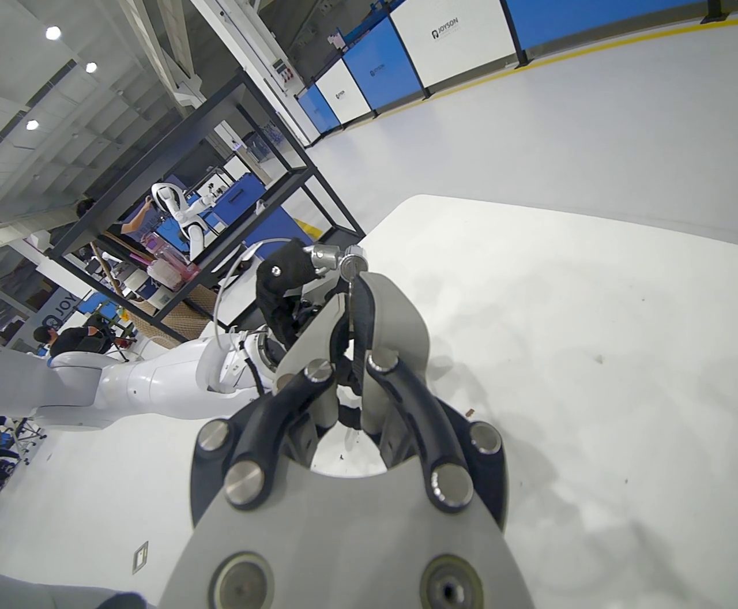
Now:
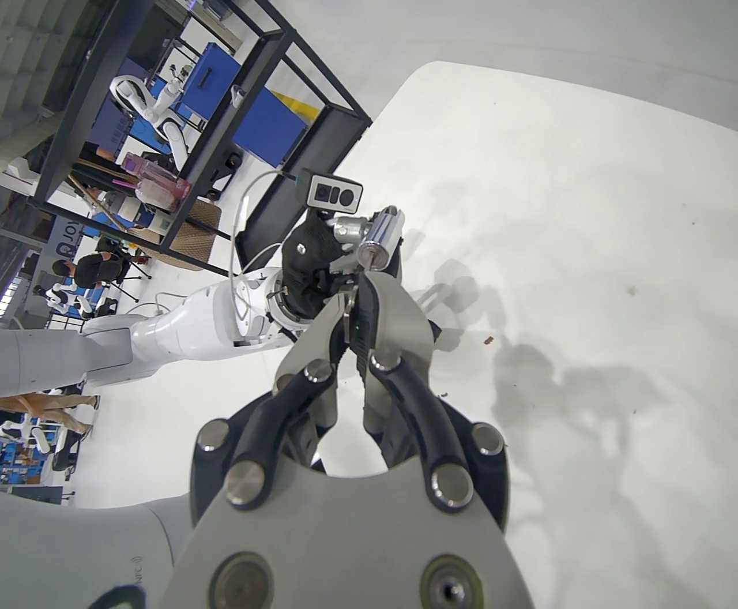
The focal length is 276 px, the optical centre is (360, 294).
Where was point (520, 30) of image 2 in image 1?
[493, 188]
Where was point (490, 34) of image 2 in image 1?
[469, 190]
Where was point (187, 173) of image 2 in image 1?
[199, 261]
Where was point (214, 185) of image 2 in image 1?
[220, 282]
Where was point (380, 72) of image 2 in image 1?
[381, 210]
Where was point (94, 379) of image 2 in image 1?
[44, 416]
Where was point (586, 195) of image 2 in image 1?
[545, 284]
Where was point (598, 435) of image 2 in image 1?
[591, 515]
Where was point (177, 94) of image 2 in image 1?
[208, 206]
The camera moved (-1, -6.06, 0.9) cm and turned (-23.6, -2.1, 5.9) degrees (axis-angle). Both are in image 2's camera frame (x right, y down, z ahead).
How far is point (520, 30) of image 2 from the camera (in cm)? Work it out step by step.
In image 1: (493, 188)
Lens distortion: too large to triangulate
Estimated depth ~ 131.1 cm
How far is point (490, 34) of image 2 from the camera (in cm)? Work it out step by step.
In image 1: (469, 190)
Lens distortion: too large to triangulate
Estimated depth ~ 142.8 cm
